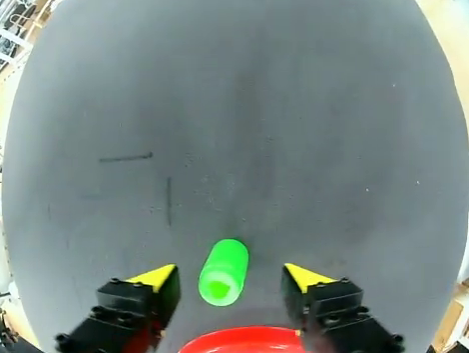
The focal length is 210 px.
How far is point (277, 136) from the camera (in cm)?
14.5
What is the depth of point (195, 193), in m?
0.153
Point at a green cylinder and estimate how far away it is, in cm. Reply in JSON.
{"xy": [222, 279], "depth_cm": 10.0}
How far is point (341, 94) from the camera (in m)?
0.138
